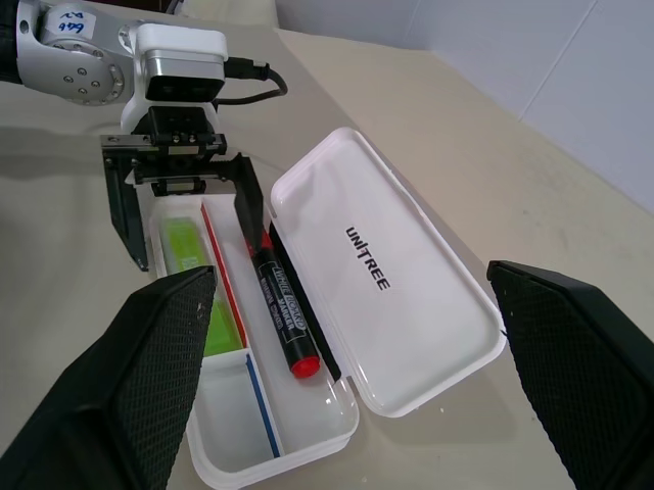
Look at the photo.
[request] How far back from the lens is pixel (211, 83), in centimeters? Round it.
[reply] 23
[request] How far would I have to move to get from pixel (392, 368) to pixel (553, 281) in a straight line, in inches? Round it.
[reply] 7
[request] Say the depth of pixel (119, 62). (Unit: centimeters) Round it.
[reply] 29
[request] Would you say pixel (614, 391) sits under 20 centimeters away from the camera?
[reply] yes
